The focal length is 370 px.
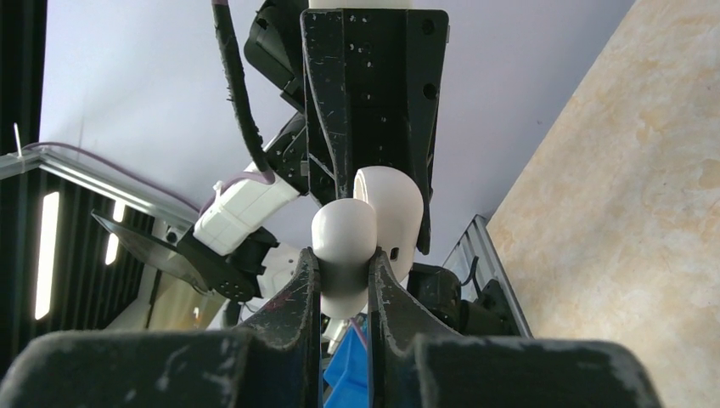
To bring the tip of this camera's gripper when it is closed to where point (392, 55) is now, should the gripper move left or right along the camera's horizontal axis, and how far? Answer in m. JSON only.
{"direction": "right", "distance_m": 0.021}

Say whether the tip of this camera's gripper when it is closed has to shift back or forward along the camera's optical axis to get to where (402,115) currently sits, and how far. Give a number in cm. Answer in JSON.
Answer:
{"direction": "forward", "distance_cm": 4.7}

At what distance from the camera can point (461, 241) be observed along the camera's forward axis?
779mm

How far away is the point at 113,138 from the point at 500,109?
0.795 metres

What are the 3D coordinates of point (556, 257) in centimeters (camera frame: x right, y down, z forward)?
(24.8, 6.5, 46.1)

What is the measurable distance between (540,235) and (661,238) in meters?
0.187

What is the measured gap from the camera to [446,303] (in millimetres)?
447

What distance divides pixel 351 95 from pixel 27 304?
143.41 inches

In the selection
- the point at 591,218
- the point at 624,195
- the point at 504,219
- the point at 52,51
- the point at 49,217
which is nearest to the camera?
the point at 624,195

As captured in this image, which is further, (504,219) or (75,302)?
(75,302)

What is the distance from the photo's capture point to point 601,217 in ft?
1.353

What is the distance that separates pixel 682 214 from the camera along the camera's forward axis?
319mm

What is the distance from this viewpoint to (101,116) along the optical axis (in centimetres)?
76.3

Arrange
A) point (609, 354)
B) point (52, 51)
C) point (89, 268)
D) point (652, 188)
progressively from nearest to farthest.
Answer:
1. point (609, 354)
2. point (652, 188)
3. point (52, 51)
4. point (89, 268)

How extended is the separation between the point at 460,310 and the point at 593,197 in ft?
0.699

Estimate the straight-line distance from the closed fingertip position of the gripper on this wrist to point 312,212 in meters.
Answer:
0.640

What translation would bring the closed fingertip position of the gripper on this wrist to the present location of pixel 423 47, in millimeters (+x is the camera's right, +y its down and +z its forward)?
(36, -101, 36)

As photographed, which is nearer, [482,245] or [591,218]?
[591,218]

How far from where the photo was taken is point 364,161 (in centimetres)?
20.7

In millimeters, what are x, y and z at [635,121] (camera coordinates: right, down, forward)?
(321, -98, 423)

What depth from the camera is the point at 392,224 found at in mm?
145

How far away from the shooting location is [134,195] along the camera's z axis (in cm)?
80.5

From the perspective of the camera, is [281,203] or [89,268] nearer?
[281,203]

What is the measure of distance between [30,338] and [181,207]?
3.243 meters

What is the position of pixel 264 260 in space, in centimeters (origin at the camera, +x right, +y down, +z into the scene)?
(-12.6, 7.1, 48.4)

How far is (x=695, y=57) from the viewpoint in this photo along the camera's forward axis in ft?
1.244

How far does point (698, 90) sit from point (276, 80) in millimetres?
407
